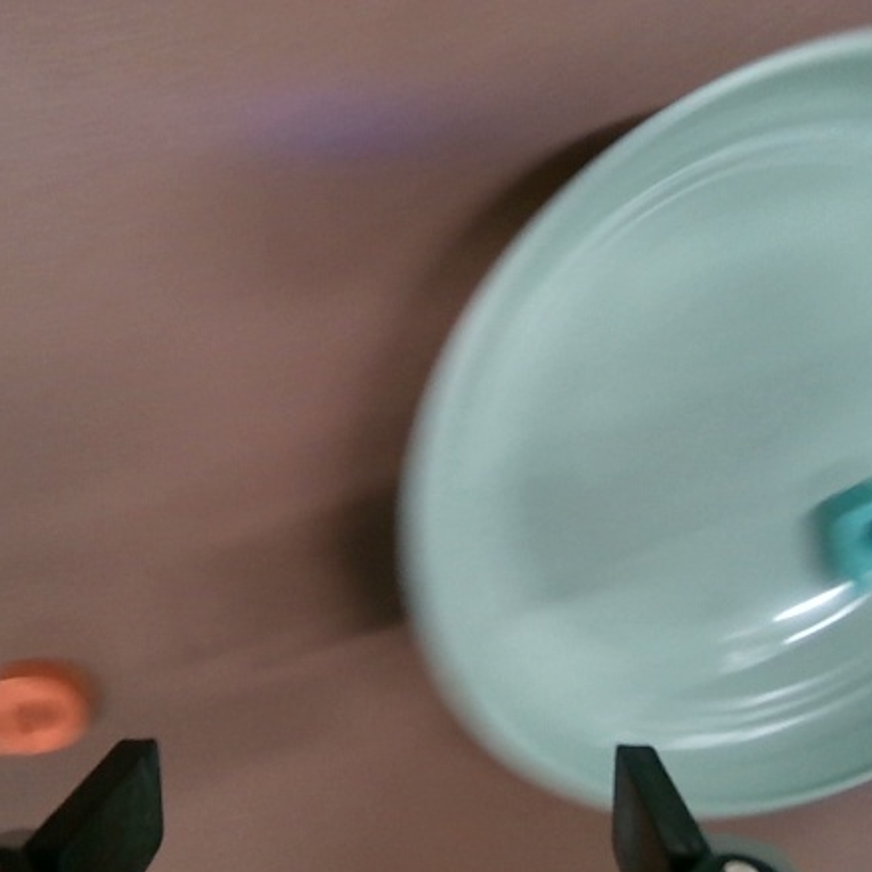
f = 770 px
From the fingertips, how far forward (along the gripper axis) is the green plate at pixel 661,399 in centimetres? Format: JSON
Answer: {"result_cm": 3.4}
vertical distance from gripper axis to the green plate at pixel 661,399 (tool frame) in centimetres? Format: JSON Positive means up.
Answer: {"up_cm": 7.6}
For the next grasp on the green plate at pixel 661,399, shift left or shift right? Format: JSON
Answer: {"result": "right"}
